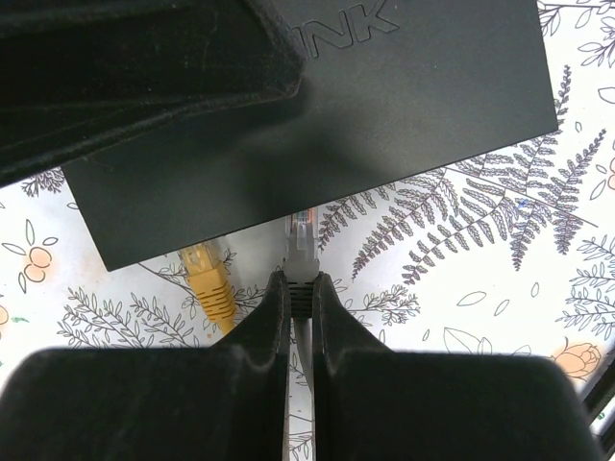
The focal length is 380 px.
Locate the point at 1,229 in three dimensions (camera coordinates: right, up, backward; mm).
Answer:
(-129, 2, -157)

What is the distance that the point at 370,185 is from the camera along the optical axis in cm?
12.4

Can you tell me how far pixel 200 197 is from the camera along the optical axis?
12.6 centimetres

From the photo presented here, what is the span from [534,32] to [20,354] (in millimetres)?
237

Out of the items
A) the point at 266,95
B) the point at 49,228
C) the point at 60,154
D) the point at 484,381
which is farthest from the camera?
the point at 49,228

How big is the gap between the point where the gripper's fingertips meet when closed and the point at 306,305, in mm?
16

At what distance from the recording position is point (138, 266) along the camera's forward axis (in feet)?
0.522

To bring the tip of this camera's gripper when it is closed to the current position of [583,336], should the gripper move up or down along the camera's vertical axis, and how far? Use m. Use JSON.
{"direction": "down", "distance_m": 0.025}

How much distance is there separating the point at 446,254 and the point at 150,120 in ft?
0.402

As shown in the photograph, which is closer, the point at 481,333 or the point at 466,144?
the point at 466,144

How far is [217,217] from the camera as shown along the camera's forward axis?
0.127 metres

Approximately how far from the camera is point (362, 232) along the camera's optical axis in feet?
0.501

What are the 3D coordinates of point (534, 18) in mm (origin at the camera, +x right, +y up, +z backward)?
(67, 64, -110)

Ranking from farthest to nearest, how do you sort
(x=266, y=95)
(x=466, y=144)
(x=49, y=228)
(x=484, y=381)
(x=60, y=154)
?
(x=49, y=228) > (x=466, y=144) > (x=266, y=95) > (x=60, y=154) > (x=484, y=381)

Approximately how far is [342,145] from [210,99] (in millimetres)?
52

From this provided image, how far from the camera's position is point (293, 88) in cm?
9.2

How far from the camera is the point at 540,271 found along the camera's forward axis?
0.506 feet

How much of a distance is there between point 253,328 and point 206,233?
5.0cm

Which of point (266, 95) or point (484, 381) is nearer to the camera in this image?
point (484, 381)

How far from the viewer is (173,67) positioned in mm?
70

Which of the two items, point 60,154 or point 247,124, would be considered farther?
point 247,124

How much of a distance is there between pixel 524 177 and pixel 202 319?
14.4 centimetres

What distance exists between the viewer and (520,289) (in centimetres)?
15.6

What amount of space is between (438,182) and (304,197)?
0.058m

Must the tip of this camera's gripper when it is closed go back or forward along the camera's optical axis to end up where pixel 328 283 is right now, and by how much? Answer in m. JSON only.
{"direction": "back", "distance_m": 0.019}

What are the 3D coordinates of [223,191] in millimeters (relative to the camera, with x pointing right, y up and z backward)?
(-28, 14, -125)

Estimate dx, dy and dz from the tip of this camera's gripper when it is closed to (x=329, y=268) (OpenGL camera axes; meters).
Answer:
(0.010, 0.005, -0.007)
